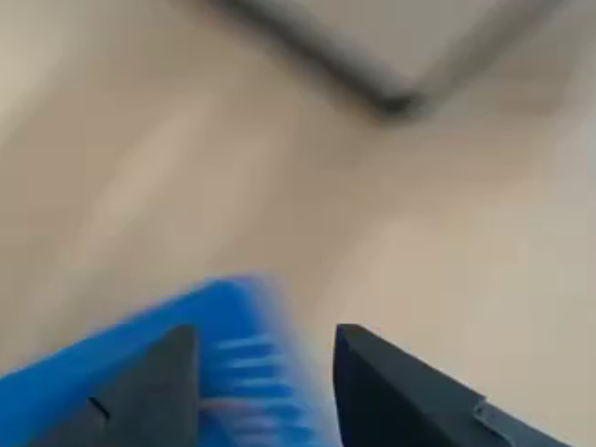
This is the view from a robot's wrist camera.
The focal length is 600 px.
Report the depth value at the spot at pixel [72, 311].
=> 8.3 inches
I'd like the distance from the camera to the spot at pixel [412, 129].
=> 10.2 inches
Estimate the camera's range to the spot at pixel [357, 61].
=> 10.2 inches
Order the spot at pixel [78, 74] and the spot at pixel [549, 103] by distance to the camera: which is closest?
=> the spot at pixel [78, 74]
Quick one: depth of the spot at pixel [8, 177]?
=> 8.4 inches
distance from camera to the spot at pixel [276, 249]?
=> 9.2 inches
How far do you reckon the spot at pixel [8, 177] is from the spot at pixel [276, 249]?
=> 4.2 inches
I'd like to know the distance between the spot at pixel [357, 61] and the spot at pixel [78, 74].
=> 4.5 inches
